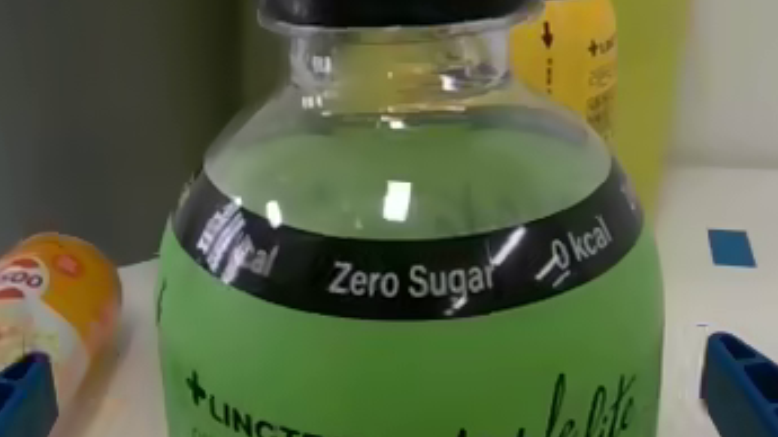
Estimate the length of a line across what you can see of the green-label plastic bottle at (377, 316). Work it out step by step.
True size ≈ 5.6 cm
Endpoints: (156, 316), (661, 316)
Apparent size = 661 - 156 = 505 px
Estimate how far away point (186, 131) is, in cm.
43.2
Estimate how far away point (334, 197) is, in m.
0.088
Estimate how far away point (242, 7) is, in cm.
47.1
